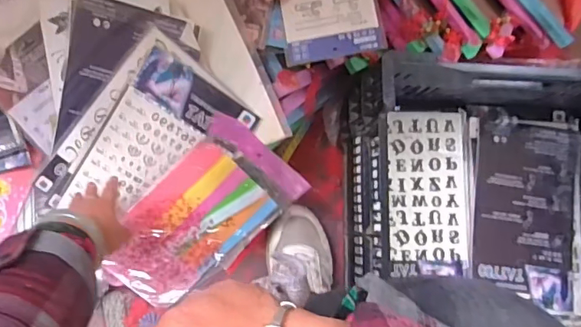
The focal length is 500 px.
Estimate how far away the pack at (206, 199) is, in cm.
68.3
